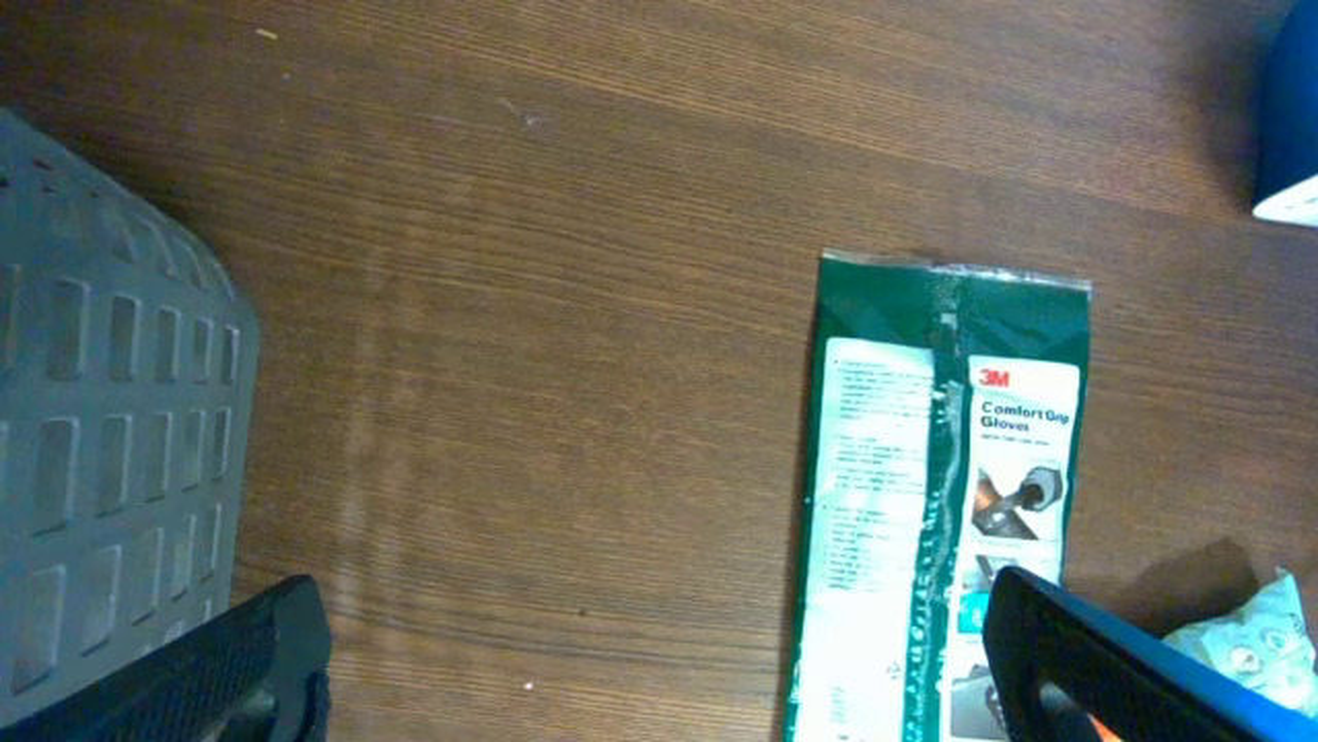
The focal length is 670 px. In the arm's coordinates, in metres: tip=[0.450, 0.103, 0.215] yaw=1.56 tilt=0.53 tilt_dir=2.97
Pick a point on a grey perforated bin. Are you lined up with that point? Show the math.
Grey perforated bin: at (126, 312)
Going straight down, the gripper lands at: (614, 475)
Offset right in the image ≈ -0.151 m
Offset up in the image ≈ 0.057 m
Image right, in the arm's axes = (cos(yaw), sin(yaw)) = (cos(1.56), sin(1.56)) = (0.011, 1.000)
Image up, in the arm's axes = (-sin(yaw), cos(yaw)) = (-1.000, 0.011)
Move = offset right × image right + offset up × image up = -0.151 × (0.011, 1.000) + 0.057 × (-1.000, 0.011) = (-0.059, -0.150) m
Goal = tip + move = (0.450, 0.103) + (-0.059, -0.150) = (0.391, -0.047) m
Length of the move = √((-0.059)² + (-0.150)²) = 0.161 m
Lined up (within 0.02 m)? 0.161 ≥ 0.02, so no
